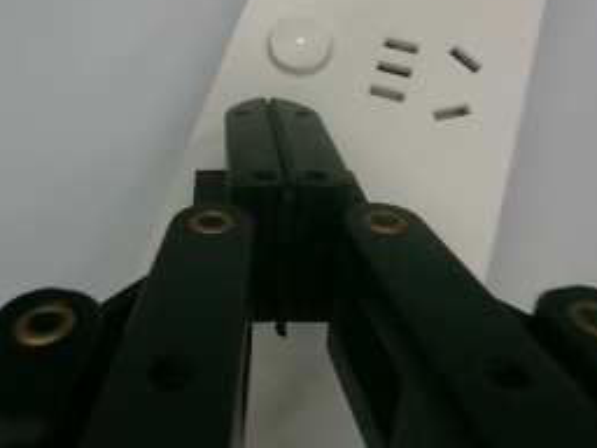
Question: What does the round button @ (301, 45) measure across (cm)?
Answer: 1.4

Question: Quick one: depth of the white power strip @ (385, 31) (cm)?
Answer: 12.3

